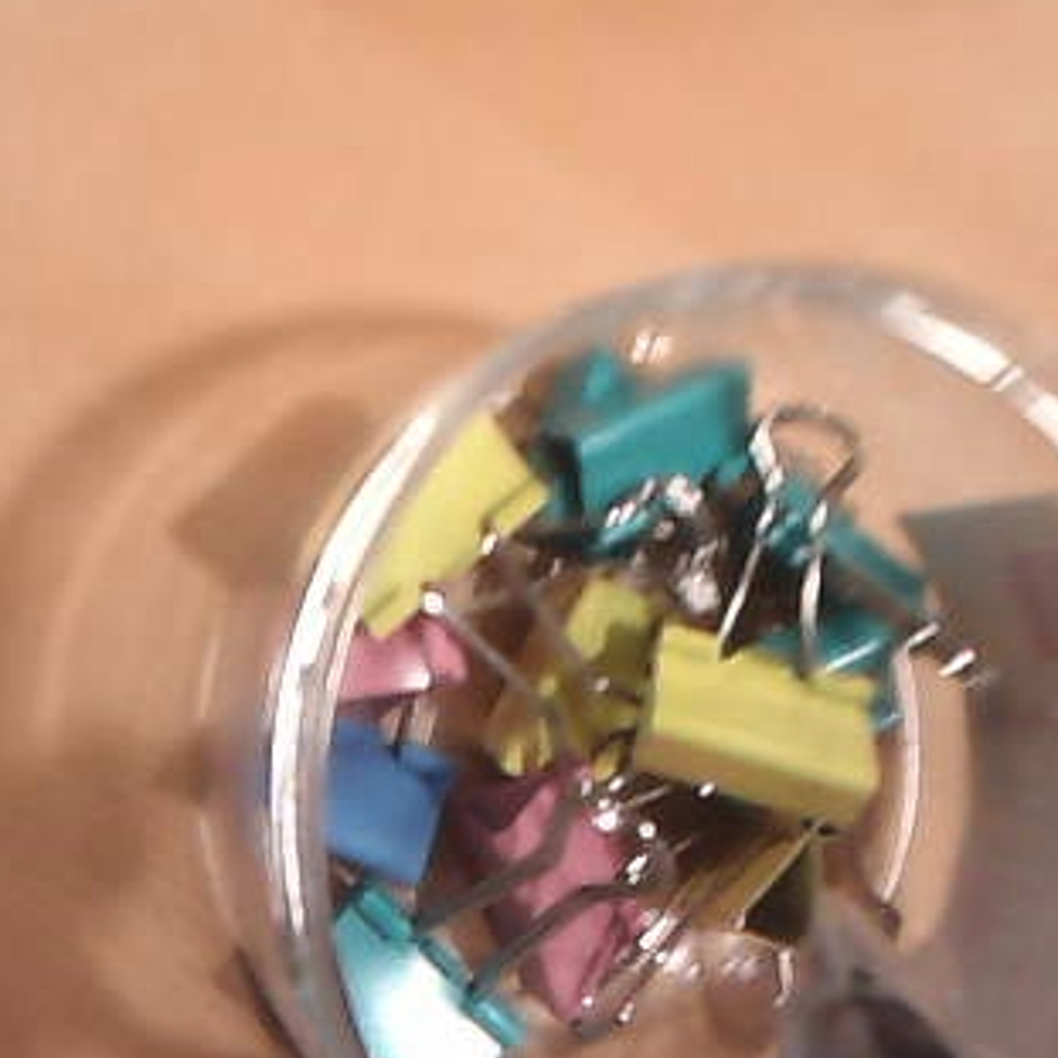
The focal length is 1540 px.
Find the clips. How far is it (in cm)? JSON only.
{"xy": [746, 719], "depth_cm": 16.9}
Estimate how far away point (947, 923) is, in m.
0.20
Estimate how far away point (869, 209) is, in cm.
22.8
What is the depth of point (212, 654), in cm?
18.8
